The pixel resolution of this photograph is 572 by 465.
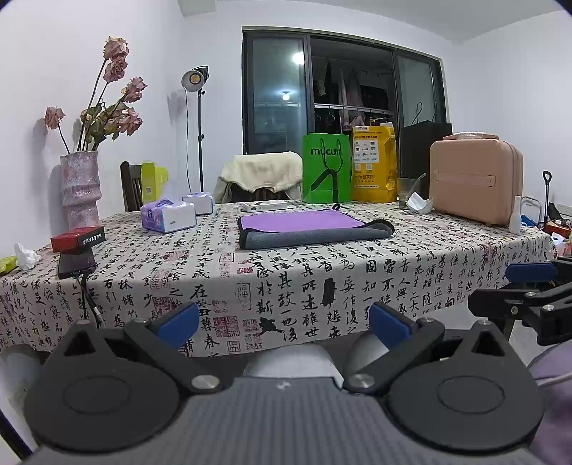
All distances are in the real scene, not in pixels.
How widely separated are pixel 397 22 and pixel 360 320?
335.0 cm

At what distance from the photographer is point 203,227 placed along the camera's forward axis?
2.093 feet

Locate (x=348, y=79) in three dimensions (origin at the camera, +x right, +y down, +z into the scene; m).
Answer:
(0.906, -2.275, 3.276)

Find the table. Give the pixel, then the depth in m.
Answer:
[321,282], 0.366 m

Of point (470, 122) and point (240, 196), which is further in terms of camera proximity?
point (470, 122)

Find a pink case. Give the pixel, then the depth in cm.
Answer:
[473, 180], 59.1 cm

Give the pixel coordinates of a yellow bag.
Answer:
(374, 163)

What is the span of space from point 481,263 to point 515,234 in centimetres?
21.3

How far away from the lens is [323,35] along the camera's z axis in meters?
2.126

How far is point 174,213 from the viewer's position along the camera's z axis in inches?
23.18

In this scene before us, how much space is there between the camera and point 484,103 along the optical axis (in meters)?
2.397

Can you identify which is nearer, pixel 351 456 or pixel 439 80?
pixel 351 456

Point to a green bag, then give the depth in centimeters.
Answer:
(326, 167), 98.0 centimeters

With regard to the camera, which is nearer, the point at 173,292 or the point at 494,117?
the point at 173,292

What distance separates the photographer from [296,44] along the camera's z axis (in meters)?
2.155

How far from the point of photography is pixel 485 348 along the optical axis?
70 millimetres

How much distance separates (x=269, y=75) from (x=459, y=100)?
2300 mm

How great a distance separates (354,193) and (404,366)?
3.468 ft

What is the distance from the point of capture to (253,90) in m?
2.254

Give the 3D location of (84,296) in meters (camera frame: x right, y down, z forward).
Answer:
(-0.299, 0.087, 0.307)

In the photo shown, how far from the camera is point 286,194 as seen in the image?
1.845 metres

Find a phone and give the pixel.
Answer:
[76, 262]
